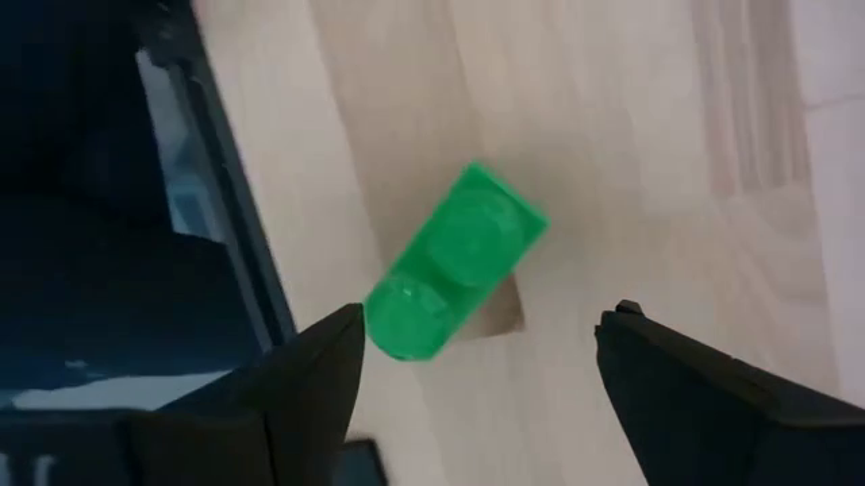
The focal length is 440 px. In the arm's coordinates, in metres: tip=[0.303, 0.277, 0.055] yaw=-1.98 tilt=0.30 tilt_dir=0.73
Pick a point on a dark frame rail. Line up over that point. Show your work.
Dark frame rail: at (231, 203)
Spot straight below the gripper: (487, 295)
Gap right in the image ≈ -0.108 m
Gap up in the image ≈ 0.020 m
Image right, in the arm's axes = (cos(yaw), sin(yaw)) = (cos(-1.98), sin(-1.98)) = (-0.398, -0.917)
Image up, in the arm's axes = (-sin(yaw), cos(yaw)) = (0.917, -0.398)
Move = gap right × image right + gap up × image up = -0.108 × (-0.398, -0.917) + 0.020 × (0.917, -0.398) = (0.061, 0.091) m
Target = tip + move = (0.303, 0.277) + (0.061, 0.091) = (0.364, 0.368) m
Length of the move = √(0.061² + 0.091²) = 0.110 m
Lined up before moving (within 0.02 m)? 0.110 ≥ 0.02, so no
